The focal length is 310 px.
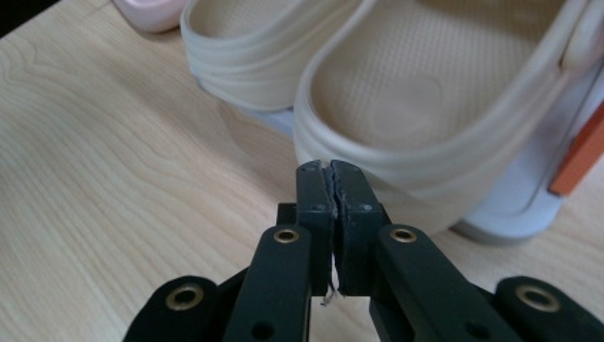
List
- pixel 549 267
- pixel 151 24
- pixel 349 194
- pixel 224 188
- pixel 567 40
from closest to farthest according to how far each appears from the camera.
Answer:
pixel 349 194
pixel 567 40
pixel 549 267
pixel 224 188
pixel 151 24

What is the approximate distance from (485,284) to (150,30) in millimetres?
311

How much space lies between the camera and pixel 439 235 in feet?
0.473

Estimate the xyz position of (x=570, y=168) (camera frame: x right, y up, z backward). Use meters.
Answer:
(0.109, 0.001, -0.125)

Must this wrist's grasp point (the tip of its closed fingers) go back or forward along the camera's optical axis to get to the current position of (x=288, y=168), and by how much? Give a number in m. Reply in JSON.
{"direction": "forward", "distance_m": 0.067}

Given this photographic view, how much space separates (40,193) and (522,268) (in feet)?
0.926

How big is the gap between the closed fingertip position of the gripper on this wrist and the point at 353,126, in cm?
3.2

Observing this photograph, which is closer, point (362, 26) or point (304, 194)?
point (304, 194)

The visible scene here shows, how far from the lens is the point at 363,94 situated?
0.136m

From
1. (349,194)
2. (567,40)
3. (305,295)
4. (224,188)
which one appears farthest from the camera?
(224,188)

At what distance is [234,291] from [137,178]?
0.163 metres

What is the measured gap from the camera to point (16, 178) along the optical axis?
219 millimetres

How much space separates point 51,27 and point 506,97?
0.424m

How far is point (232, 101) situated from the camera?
180mm

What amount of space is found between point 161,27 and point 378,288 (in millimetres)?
288

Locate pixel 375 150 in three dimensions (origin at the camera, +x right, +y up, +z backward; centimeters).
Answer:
(2.3, 0.6, -9.6)

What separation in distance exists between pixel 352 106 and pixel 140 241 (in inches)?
5.41

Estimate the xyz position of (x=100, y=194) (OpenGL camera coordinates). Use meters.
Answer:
(-0.128, -0.015, -0.197)

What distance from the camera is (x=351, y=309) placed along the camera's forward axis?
0.444 ft

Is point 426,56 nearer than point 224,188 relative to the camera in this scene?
Yes

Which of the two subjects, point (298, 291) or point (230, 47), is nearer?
point (298, 291)

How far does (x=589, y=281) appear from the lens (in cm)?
12.4

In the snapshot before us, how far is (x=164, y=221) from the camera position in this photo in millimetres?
177

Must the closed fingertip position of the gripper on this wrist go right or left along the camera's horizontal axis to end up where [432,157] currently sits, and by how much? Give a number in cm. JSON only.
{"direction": "right", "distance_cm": 3.1}

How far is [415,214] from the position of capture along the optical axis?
0.356 ft

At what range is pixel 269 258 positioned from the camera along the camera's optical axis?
0.065m

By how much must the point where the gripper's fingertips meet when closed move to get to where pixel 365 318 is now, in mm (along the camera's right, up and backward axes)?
(19, -57, -20)
